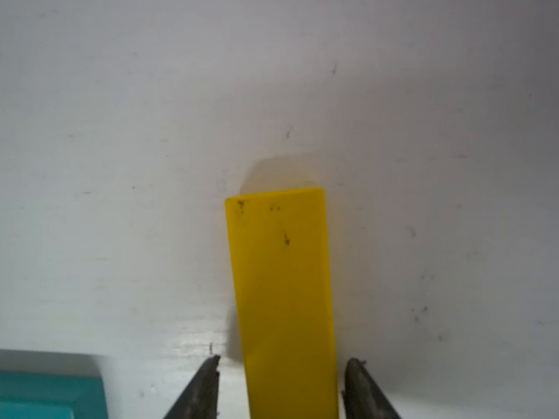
> How far sideways must you move the gripper to be aligned with the yellow block @ x=278, y=243, in cm?
left: 0.4 cm
> I'd like the distance from the camera to the yellow block @ x=278, y=243. Measure in cm.
7.5 cm
